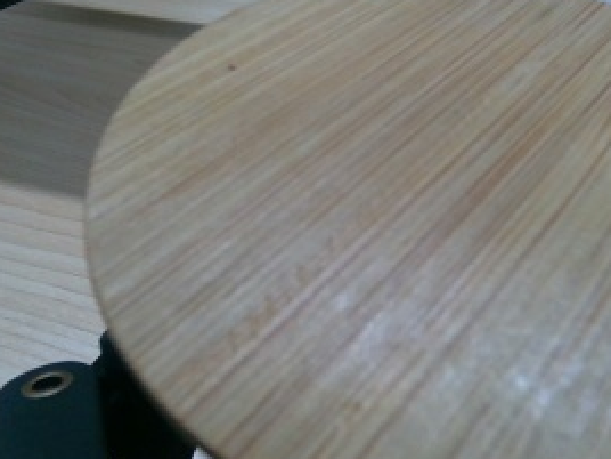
Operator: Estimate the camera's range to pixel (78, 336). Tell me briefly.
Robot: In camera coordinates, pixel (78, 336) has a depth of 20.8cm.
Operator: Estimate the camera's range to pixel (7, 332). Tell me briefly.
Robot: In camera coordinates, pixel (7, 332) has a depth of 21.0cm.
Operator: Estimate the camera's range to pixel (131, 10). Tell me briefly.
Robot: In camera coordinates, pixel (131, 10) has a depth of 45.1cm.
Operator: Estimate the camera's range to pixel (74, 259). Tell me briefly.
Robot: In camera coordinates, pixel (74, 259) has a depth of 23.9cm.
